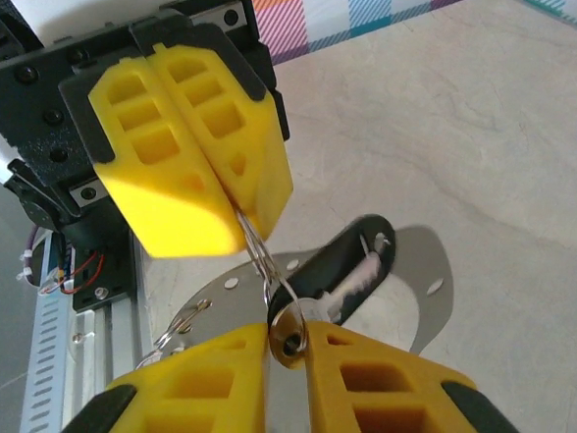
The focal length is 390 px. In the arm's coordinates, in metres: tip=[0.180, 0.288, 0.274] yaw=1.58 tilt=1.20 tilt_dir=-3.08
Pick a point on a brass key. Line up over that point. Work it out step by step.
Brass key: pixel (289, 327)
Spot straight below the gripper: (287, 344)
Error right in the image ~ 0.001 m
Error up in the image ~ 0.001 m
Image right, in the arm's axes = (cos(yaw), sin(yaw)) = (cos(1.58), sin(1.58)) = (-0.009, 1.000)
Image up, in the arm's axes = (-sin(yaw), cos(yaw)) = (-1.000, -0.009)
Move = error right * image right + error up * image up = 0.001 * (-0.009, 1.000) + 0.001 * (-1.000, -0.009) = (-0.001, 0.001) m
Target = tip + move = (0.180, 0.288) + (-0.001, 0.001) = (0.179, 0.289) m
Distance to move = sqrt((-0.001)**2 + 0.001**2) = 0.001 m
Lined up before moving (within 0.02 m)? 0.001 < 0.02, so yes
